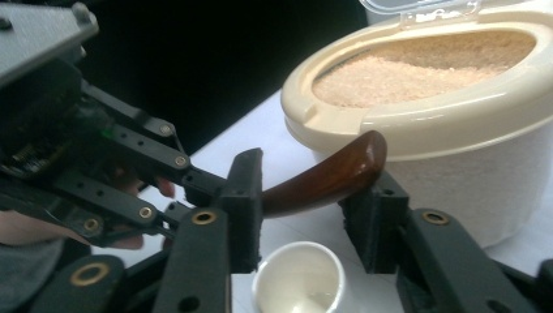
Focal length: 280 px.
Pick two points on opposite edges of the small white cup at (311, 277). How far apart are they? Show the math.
True size: about 6.2 cm
Opposite edges: (254, 277), (344, 277)
Size in pixels = 344 - 254 = 90 px
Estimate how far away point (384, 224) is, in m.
0.074
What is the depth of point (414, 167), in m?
0.163
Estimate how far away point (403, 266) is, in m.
0.072
